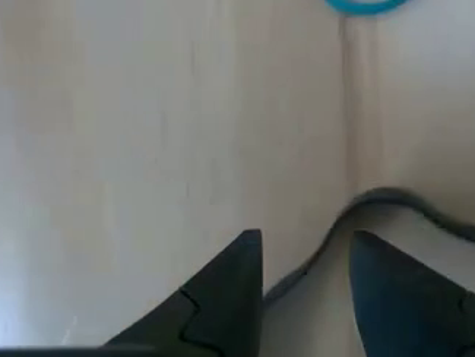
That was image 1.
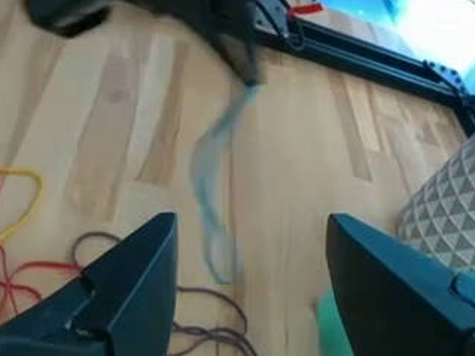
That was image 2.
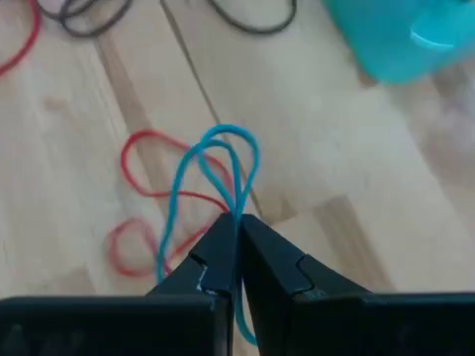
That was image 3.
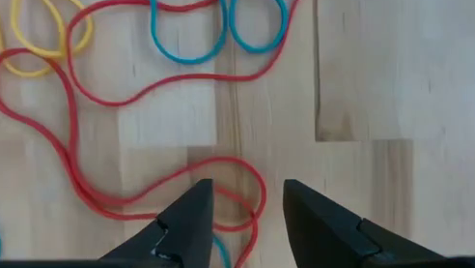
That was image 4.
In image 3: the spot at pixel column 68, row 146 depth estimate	163 millimeters.
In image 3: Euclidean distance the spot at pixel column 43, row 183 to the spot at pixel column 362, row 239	162 millimeters.
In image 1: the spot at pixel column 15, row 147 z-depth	157 millimeters.
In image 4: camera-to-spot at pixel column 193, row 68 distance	139 millimeters.
